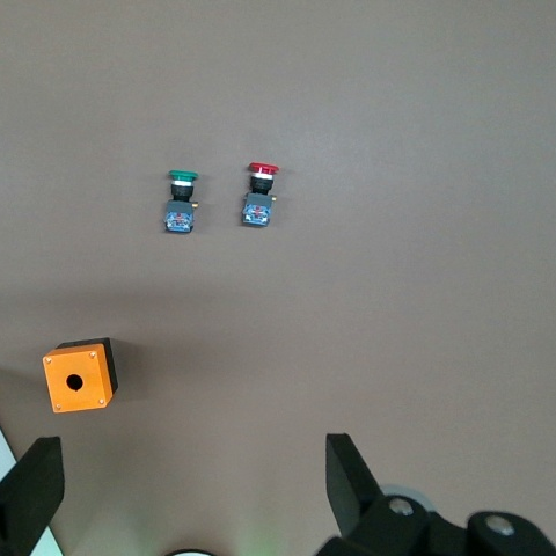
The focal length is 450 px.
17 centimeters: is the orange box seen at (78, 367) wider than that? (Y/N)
N
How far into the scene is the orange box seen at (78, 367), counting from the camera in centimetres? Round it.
58 centimeters
